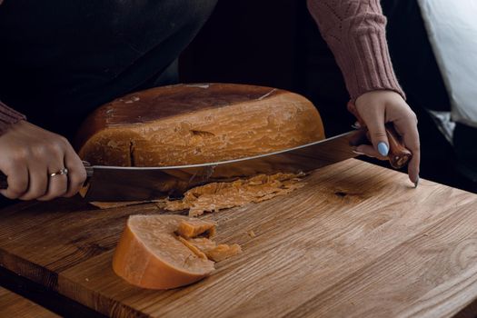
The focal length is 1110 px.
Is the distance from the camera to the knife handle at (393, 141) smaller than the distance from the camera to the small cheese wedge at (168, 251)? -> no
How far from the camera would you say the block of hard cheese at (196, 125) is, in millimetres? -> approximately 1579 mm
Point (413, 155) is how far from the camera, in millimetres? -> approximately 1561 mm
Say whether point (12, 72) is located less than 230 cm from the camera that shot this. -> yes
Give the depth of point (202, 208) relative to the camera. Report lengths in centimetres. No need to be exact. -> approximately 149 cm
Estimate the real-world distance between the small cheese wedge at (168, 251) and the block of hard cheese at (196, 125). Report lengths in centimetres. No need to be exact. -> approximately 31 cm
